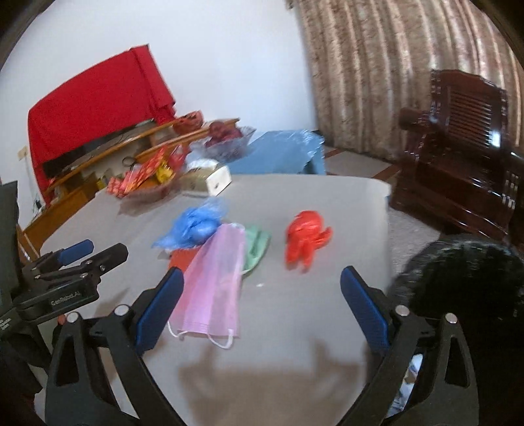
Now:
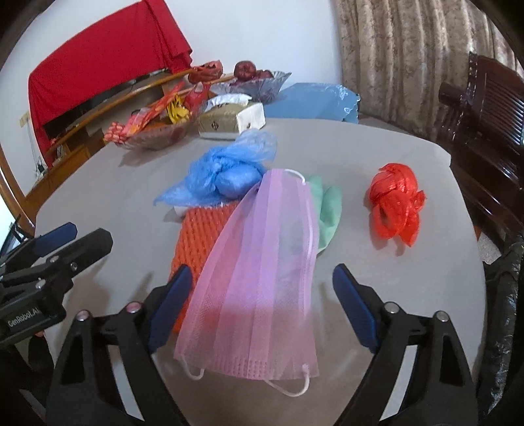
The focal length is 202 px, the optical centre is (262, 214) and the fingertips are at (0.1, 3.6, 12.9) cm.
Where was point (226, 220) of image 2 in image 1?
[194, 256]
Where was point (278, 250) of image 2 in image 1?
[218, 271]
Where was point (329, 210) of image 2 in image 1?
[257, 247]
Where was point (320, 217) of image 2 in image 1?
[250, 252]
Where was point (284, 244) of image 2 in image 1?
[222, 268]
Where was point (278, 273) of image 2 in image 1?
[217, 283]
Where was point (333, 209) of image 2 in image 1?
[258, 247]
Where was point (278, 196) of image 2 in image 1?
[223, 242]
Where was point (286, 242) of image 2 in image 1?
[224, 267]
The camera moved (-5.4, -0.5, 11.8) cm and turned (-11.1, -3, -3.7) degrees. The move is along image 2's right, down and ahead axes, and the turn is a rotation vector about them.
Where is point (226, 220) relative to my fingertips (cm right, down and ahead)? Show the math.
In image 1: (194, 256)
Lens distortion: too large to triangulate
Depth: about 18.8 cm
Right of the camera = (x - centre x) * depth / focal length = (226 - 262) * 18.8 / 202 = -3.4 cm
Down from the camera = (y - centre y) * depth / focal length = (220 - 214) * 18.8 / 202 = 0.6 cm
From the fingertips = (right, down, depth) - fingertips = (-3.4, 0.6, 18.8) - (0.1, 3.6, 12.9) = (-3.5, -3.0, 5.9) cm
Would the fingertips close on that exact spot? no
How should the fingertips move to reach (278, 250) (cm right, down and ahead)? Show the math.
In image 1: (218, 271)
Lens distortion: small
Corrected for the turn = (218, 271) rotated by (11.1, 3, 3.7) degrees = (228, 228)
Parallax in x = 228 - 278 = -50 px
Pixels from centre = 228 - 262 = -34 px
Depth = (focal length * move right - pixels from centre * move ahead) / parallax = (202 * (-5.4) - (-34) * 11.8) / (-50) = (-1090.8 - (-401.2)) / (-50) = -689.6 / (-50) = 13.8 cm
Right of the camera = (x - centre x) * depth / focal length = (278 - 262) * 13.8 / 202 = 1.1 cm
Down from the camera = (y - centre y) * depth / focal length = (250 - 214) * 13.8 / 202 = 2.5 cm
From the fingertips = (right, down, depth) - fingertips = (1.1, 2.5, 13.8) - (0.1, 3.6, 12.9) = (1.0, -1.1, 0.9) cm
Would the fingertips close on that exact spot? maybe
